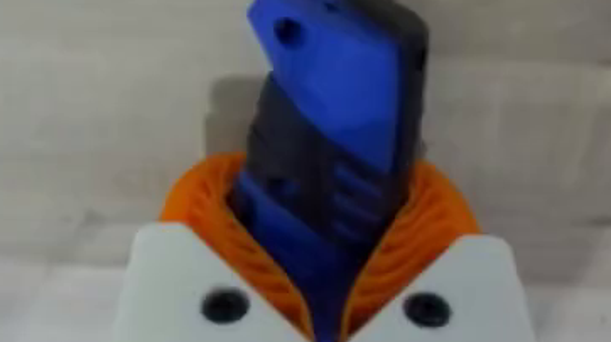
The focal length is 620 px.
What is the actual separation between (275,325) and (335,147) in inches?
2.06

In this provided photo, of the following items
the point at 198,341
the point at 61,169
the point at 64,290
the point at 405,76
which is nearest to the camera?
the point at 198,341

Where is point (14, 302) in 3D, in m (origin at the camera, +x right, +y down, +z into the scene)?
(-0.111, 0.050, 0.238)

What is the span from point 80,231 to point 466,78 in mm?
140

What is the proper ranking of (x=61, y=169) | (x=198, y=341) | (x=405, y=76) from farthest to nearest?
(x=61, y=169) → (x=405, y=76) → (x=198, y=341)

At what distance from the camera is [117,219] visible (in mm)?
214

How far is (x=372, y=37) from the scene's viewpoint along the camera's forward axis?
15.1 cm

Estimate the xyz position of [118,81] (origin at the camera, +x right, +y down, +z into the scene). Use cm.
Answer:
(-5.6, -2.7, 18.3)

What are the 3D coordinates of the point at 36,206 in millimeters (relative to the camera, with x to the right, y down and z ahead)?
(-91, 12, 211)

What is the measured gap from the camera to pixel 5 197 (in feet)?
0.68

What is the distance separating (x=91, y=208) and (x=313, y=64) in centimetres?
10.1

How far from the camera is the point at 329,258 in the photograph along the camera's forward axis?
175mm

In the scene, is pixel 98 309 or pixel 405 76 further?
pixel 98 309

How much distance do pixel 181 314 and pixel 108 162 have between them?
80 millimetres

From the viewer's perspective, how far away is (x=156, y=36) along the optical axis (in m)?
0.17

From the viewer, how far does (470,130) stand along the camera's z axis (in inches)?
7.62

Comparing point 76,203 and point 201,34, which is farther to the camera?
point 76,203

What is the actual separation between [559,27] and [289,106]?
81 millimetres

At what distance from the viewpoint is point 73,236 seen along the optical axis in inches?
8.60

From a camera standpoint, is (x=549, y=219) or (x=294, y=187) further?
(x=549, y=219)

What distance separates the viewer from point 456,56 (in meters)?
0.18

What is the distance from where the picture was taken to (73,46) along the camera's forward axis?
176mm

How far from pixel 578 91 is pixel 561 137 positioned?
16 mm
